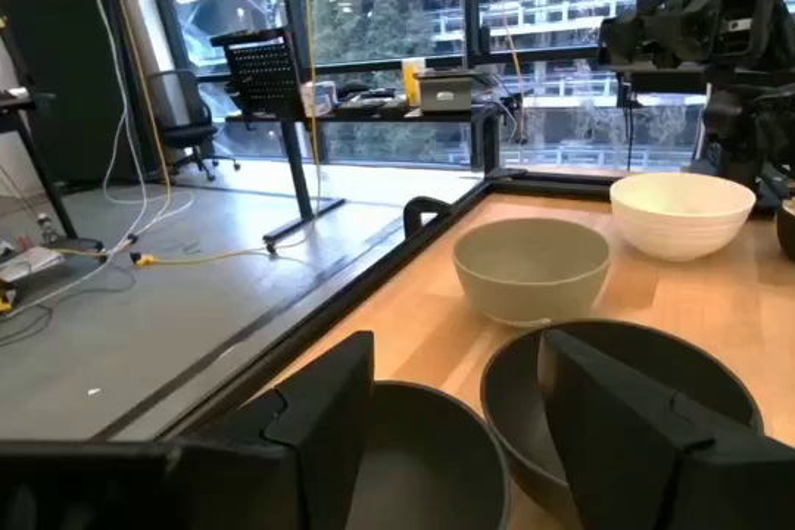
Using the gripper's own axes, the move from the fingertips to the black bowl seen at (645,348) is 0.155m right, 0.116m down and 0.208m forward.
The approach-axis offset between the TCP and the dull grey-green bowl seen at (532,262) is 0.396m.
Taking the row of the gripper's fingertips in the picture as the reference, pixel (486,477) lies below it.
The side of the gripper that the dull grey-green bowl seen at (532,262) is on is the right.
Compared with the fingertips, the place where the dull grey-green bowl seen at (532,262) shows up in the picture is higher.
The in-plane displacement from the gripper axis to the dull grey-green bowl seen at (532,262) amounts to 0.115m right and 0.115m down.
